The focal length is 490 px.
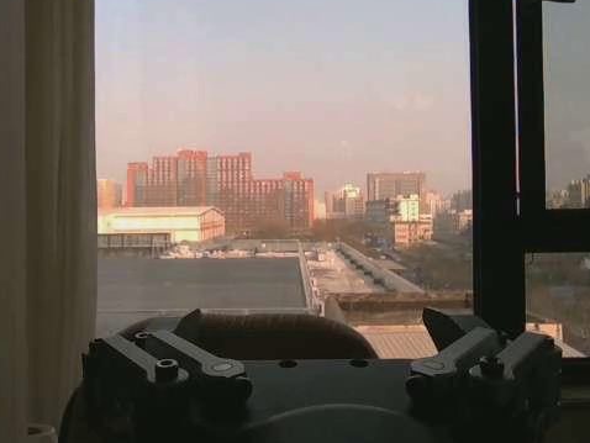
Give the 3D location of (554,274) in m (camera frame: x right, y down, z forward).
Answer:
(0.757, 0.154, 1.428)

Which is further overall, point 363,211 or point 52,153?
point 363,211

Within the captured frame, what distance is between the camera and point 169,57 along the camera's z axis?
4.381 feet

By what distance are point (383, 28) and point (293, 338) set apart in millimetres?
923

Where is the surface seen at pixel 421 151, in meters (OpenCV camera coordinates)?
(0.364, -0.203, 1.403)

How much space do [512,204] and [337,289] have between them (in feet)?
1.85

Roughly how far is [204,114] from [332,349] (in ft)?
2.53

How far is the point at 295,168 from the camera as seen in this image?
1.39m

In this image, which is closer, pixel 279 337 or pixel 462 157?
pixel 279 337

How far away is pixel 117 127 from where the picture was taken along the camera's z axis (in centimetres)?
134.5

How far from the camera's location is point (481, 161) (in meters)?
1.39

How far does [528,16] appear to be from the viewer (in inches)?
54.71

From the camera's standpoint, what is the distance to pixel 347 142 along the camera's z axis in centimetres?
138.9

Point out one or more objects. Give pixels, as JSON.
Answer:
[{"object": "window", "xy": [285, 114]}]

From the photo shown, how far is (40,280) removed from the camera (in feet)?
3.05

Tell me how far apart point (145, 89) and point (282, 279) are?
661 millimetres

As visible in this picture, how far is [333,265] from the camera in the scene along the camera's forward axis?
141.8cm
